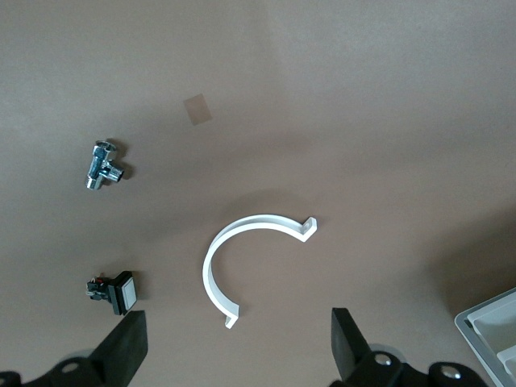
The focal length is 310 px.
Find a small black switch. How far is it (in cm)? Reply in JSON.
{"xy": [113, 292], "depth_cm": 40.7}
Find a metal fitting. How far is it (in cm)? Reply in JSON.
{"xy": [103, 164], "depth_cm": 35.8}
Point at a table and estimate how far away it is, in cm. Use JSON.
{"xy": [239, 347], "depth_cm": 48.1}
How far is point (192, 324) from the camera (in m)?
0.464
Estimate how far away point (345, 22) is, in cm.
31.7
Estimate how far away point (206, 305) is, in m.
0.451
